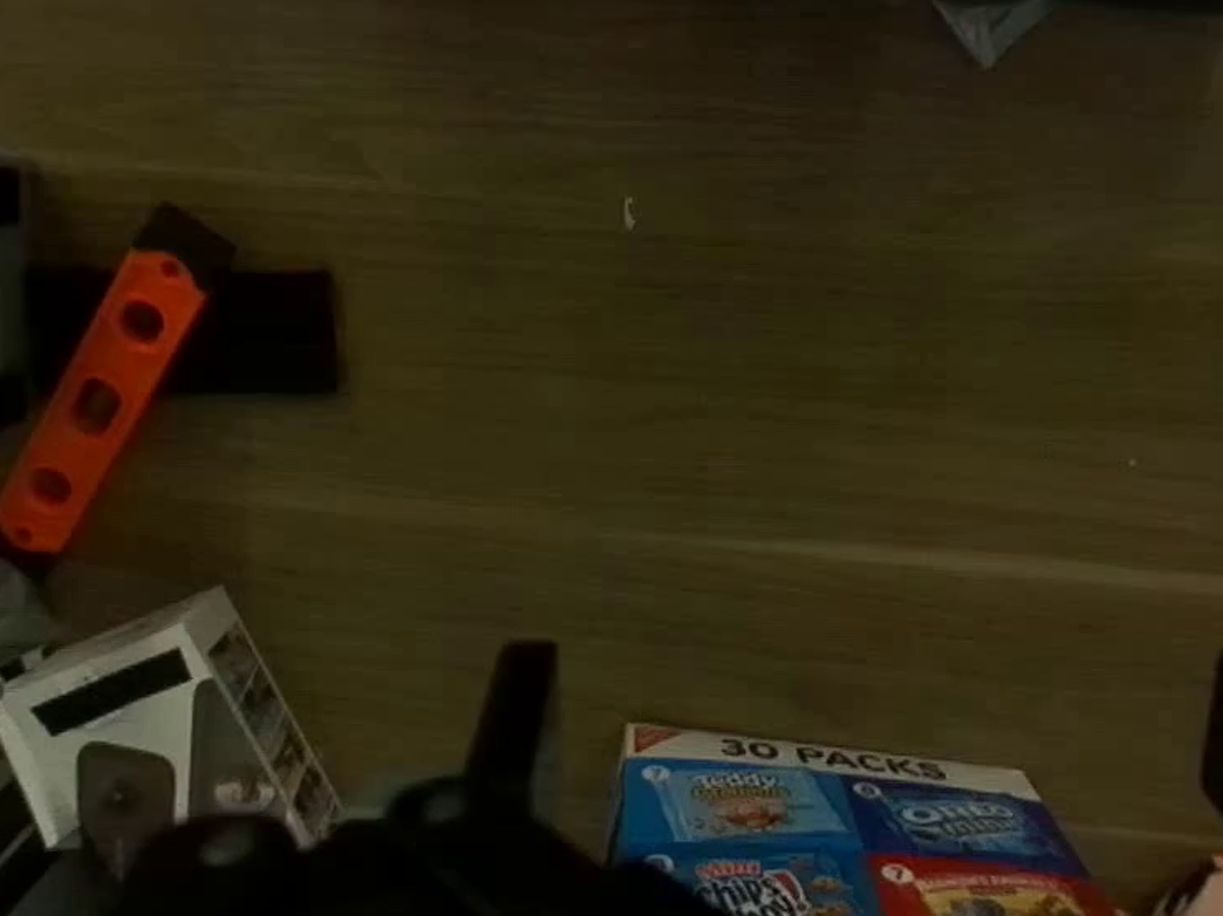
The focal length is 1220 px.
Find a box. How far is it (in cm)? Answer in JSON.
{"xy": [879, 857], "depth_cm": 61.0}
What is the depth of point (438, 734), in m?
0.723
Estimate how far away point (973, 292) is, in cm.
63.3
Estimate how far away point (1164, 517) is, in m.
0.667
